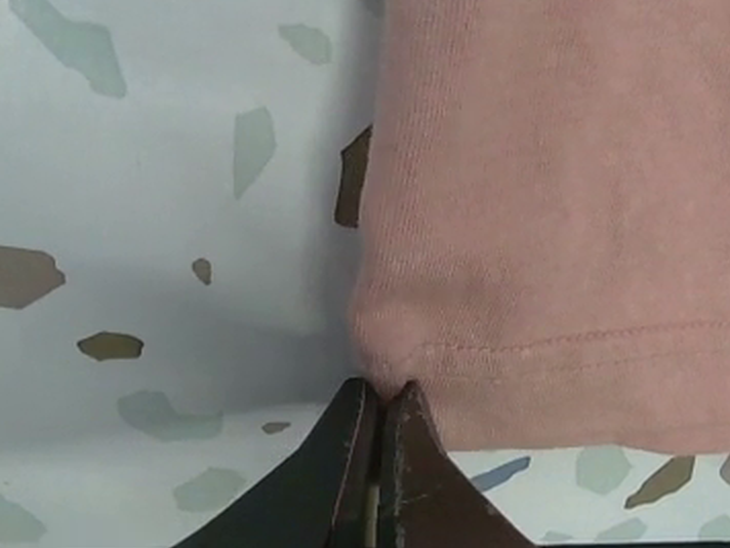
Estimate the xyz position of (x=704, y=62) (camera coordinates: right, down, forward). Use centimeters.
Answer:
(5.7, -3.6, 13.1)

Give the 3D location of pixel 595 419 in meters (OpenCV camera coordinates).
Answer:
(0.048, 0.030, 0.164)

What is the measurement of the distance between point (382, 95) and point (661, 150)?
0.053 m

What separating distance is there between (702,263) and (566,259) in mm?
30

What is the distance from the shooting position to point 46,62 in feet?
0.375

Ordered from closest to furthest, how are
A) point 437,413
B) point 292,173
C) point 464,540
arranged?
point 464,540
point 292,173
point 437,413

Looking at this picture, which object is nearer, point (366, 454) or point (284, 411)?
point (366, 454)

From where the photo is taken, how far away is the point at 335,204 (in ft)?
0.441

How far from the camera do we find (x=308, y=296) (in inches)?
5.64

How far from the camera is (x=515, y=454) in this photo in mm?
175

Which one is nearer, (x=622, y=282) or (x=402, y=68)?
(x=402, y=68)

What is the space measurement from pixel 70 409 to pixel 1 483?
0.021m

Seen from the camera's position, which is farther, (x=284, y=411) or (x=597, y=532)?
(x=597, y=532)

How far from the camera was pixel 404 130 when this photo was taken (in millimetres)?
125

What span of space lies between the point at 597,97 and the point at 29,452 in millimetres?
119

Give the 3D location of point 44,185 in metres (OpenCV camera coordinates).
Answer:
(-0.048, -0.013, 0.124)

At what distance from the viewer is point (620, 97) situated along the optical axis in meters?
0.131

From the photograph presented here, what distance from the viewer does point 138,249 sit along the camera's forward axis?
13.2 centimetres

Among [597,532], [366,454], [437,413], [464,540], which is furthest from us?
[597,532]

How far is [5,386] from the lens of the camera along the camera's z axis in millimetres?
141

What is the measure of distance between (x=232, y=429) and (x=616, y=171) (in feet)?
0.283

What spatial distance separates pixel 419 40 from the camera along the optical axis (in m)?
0.118
